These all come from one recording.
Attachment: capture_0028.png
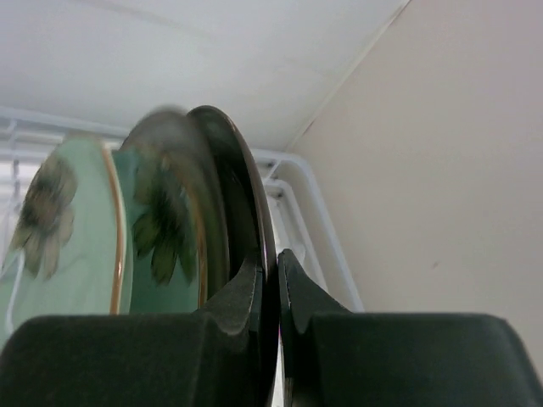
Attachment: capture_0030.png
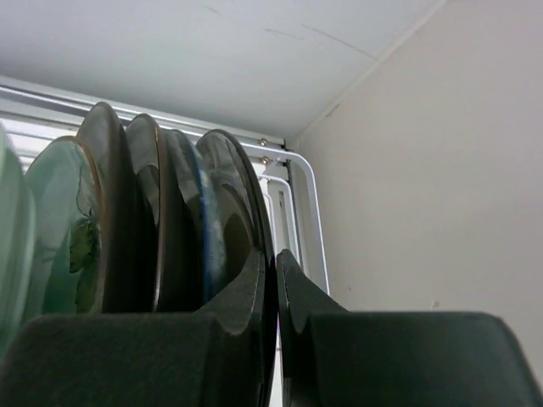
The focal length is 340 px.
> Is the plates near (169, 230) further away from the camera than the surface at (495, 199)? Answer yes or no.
No.
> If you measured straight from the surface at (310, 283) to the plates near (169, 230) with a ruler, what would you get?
61 mm.
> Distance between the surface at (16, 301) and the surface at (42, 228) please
32 mm.
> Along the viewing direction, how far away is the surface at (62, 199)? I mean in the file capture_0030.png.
147 mm.
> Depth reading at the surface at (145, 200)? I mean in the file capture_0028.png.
235 mm.
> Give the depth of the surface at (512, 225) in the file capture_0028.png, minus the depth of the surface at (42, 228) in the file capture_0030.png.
166 mm.
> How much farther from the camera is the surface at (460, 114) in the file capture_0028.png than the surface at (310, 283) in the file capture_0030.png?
249 mm.
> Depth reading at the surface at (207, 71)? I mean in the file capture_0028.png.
399 mm.
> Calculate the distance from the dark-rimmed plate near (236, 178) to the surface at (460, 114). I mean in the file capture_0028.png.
288 mm.
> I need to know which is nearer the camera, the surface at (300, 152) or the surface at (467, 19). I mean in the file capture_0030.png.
The surface at (467, 19).
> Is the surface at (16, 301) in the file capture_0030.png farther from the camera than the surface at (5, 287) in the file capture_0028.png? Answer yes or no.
No.
